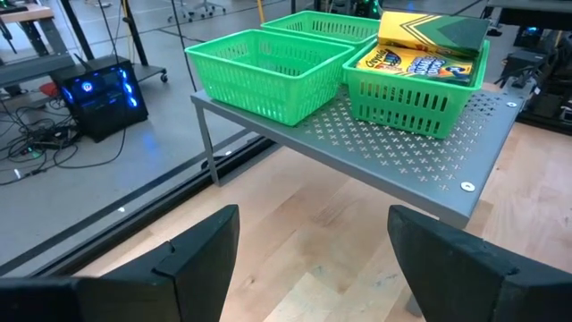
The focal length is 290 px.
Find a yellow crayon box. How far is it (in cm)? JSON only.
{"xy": [396, 61], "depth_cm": 29.2}
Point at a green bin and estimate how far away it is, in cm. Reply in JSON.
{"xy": [269, 72], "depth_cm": 25.5}
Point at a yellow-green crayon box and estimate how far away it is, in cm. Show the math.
Pixel: (448, 35)
Edge pixels: (380, 25), (483, 39)
Size in pixels = sqrt((483 - 380)^2 + (39 - 25)^2) = 104 px
Actual size ≈ 9.5 cm
Depth = focal length * actual size / size in pixels = 290 * 9.5 / 104 = 26.5 cm
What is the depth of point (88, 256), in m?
0.35
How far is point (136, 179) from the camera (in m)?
1.75
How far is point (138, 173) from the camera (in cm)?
178.7
